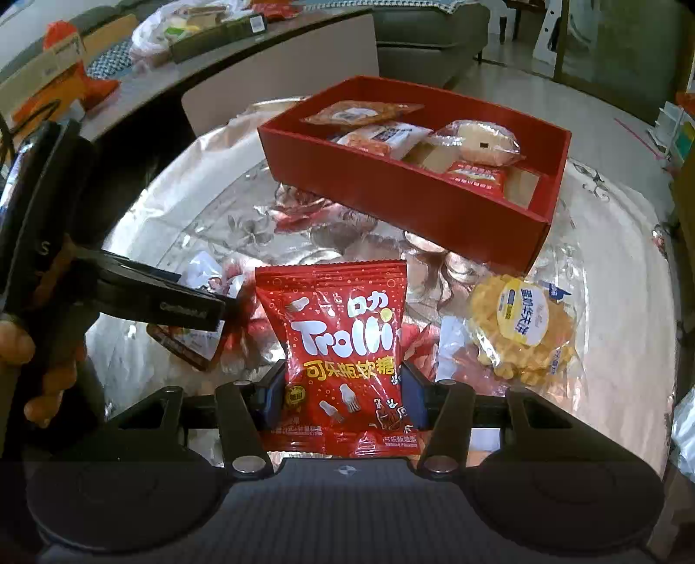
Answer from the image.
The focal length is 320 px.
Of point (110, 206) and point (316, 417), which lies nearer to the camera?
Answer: Point (316, 417)
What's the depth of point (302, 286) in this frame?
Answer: 0.150m
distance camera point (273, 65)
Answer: 0.453m
